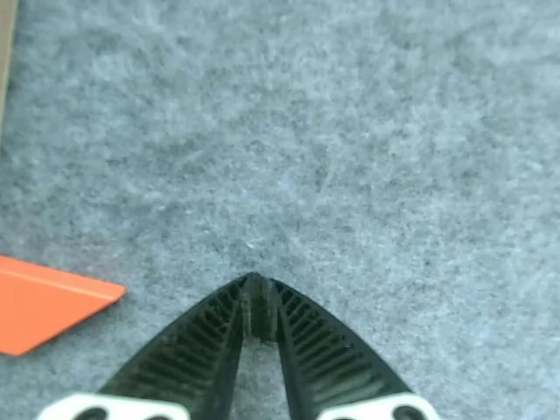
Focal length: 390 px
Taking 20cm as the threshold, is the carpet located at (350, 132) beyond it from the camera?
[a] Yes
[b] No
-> [b] No
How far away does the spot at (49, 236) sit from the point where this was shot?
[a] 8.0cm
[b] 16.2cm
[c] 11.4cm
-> [c] 11.4cm
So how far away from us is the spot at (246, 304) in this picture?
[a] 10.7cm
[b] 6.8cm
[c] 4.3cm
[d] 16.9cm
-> [a] 10.7cm
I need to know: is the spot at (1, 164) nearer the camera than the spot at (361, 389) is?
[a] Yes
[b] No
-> [b] No
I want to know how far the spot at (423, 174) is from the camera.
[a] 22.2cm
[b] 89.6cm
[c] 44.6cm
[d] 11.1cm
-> [d] 11.1cm
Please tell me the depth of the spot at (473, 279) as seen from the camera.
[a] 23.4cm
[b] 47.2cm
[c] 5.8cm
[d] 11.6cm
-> [d] 11.6cm
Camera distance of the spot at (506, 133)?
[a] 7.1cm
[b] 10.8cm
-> [b] 10.8cm
